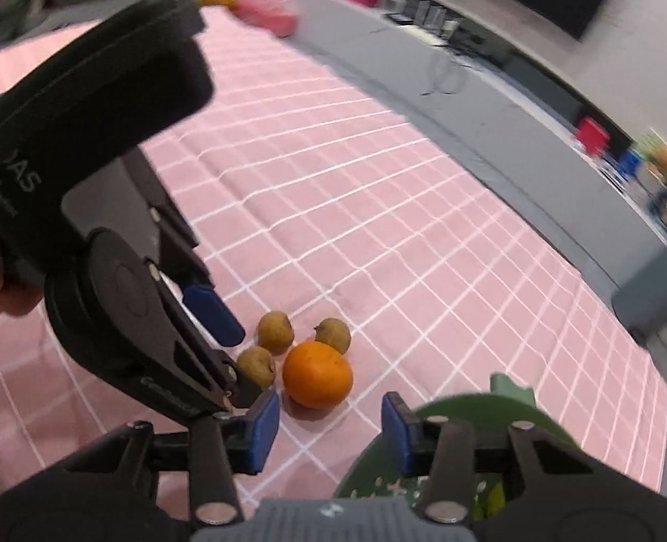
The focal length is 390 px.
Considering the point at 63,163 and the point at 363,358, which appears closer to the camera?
the point at 63,163

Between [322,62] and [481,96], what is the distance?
2.550ft

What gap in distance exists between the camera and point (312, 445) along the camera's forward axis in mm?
227

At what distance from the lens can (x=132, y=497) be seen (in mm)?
51

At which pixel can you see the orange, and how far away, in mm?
[318,382], 221 mm

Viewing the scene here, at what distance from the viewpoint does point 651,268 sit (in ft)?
3.688

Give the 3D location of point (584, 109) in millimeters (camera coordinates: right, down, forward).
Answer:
(1120, -757, 1393)

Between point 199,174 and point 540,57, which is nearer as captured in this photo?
point 199,174

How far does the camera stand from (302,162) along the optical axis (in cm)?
40.9

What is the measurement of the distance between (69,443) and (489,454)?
223mm

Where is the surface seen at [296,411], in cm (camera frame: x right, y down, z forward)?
(-2.4, 8.9, 23.9)

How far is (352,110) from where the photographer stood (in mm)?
534

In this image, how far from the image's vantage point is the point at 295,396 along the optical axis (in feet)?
0.737

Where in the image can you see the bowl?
(447, 408)

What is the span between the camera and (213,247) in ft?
0.986

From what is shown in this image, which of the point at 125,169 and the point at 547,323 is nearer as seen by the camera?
the point at 125,169

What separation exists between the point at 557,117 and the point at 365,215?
1619 mm

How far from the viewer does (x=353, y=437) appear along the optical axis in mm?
239

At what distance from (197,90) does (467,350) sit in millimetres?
301
